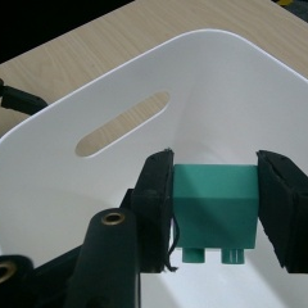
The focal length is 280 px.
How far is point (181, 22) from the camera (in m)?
0.43
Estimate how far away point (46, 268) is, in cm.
6.2
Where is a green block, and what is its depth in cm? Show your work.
Position in the image: (216, 208)
Opposite edges: (216, 164), (216, 248)
Span in pixels = 248 - 164 = 84 px
Actual span ≈ 2.9 cm
Depth = focal length · actual span / span in pixels = 280 · 2.9 / 84 = 9.7 cm
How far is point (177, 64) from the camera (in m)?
0.20
